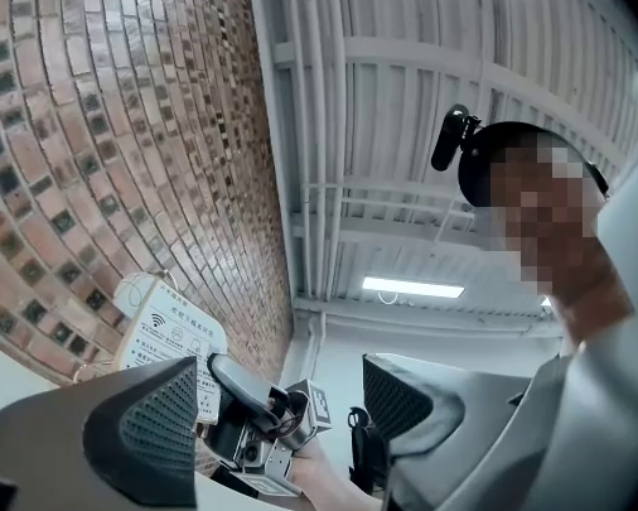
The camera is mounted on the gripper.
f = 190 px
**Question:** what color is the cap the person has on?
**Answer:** The cap is black.

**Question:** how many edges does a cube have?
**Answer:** 12 edges

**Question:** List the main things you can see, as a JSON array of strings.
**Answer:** ["person wearing a cap", "brick wall", "ceiling with pipes", "ceiling light", "sign with a wifi symbol", "gripper jaws", "hand-held device with a camera lens"]

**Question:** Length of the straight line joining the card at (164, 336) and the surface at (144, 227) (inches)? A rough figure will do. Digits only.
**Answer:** 19

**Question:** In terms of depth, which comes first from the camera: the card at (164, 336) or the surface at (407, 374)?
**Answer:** surface at (407, 374)

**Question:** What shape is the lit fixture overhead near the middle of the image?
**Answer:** It's a long, thin rectangle.

